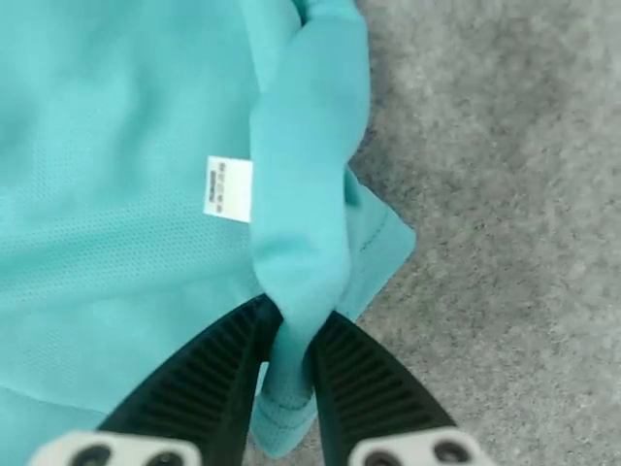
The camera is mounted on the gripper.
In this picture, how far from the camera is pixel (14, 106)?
About 12 centimetres from the camera.
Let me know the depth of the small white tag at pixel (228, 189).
14 centimetres from the camera.
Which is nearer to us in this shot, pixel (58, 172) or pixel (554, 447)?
pixel (58, 172)
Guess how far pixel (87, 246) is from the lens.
Roughly 13 centimetres from the viewpoint.
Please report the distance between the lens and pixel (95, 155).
13 centimetres or so.
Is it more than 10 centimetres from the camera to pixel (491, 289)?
yes
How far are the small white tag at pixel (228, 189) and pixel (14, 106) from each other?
They're about 6 centimetres apart.
